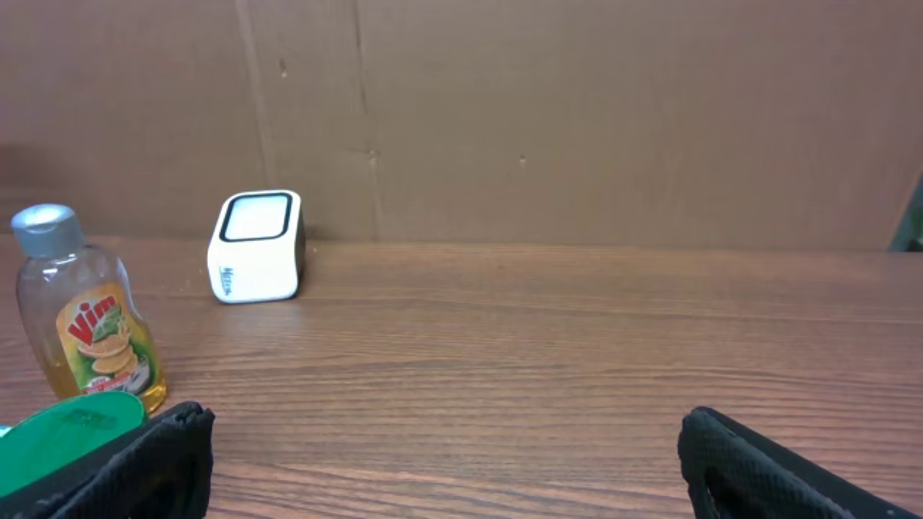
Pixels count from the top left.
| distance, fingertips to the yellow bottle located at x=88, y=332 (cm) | 32.3 |
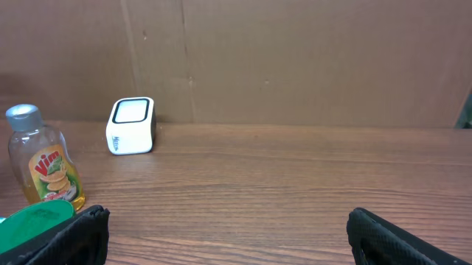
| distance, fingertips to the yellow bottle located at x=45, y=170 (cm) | 32.3 |
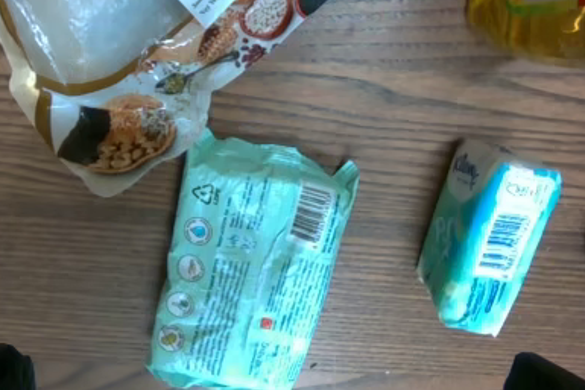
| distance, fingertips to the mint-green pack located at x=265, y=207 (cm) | 12.6 |
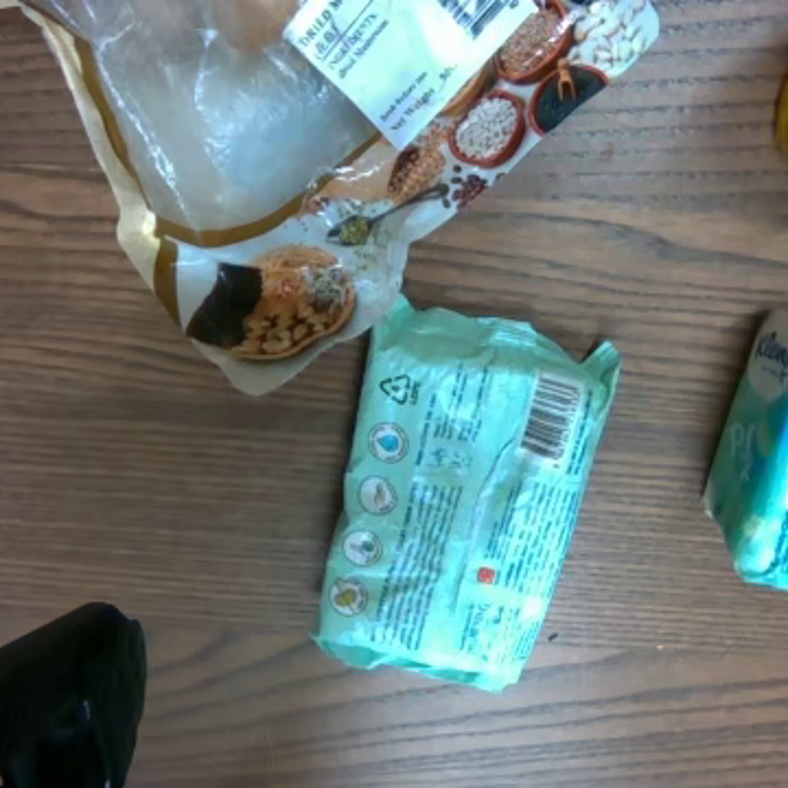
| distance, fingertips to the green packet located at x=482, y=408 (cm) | 12.6 |
